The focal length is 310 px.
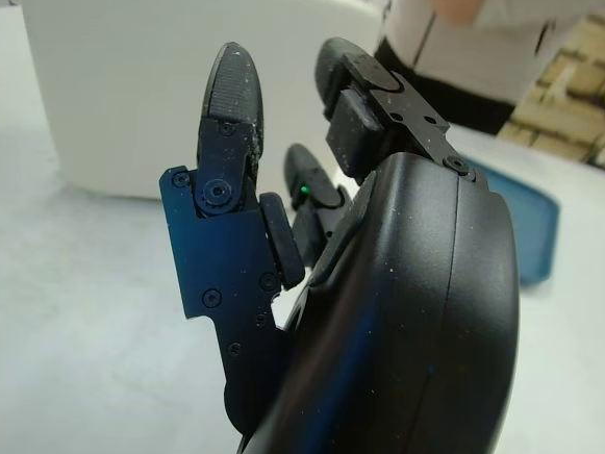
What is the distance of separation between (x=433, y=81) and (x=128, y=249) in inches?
21.53

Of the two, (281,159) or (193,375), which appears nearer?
(193,375)

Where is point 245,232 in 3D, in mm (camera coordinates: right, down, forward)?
(-13, 1, 72)

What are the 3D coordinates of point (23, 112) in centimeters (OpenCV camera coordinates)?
(-29.6, -12.1, 32.3)

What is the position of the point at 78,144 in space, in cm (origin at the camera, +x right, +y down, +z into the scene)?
(-16.0, -5.9, 22.0)

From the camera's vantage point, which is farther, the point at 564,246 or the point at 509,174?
the point at 509,174

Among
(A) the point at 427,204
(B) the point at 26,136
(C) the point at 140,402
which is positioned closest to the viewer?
(A) the point at 427,204

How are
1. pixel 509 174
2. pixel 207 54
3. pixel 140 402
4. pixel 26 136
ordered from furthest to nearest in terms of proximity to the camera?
pixel 509 174 → pixel 26 136 → pixel 207 54 → pixel 140 402

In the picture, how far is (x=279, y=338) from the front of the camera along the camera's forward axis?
0.228ft

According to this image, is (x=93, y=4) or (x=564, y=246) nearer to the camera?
(x=93, y=4)

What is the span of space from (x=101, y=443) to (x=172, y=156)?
0.18 meters

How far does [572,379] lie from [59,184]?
0.42m

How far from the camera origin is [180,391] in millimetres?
169

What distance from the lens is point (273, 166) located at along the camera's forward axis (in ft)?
0.79

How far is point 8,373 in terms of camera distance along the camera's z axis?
0.513ft

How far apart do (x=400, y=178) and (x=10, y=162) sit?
0.34 metres

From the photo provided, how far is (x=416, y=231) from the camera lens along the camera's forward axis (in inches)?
2.52

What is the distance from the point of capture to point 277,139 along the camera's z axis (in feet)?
0.74

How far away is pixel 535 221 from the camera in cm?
35.5

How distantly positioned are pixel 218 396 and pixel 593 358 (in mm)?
271

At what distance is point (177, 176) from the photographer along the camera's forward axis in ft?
0.24

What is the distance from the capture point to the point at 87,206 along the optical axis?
0.816 feet

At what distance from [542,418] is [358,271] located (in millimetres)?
217
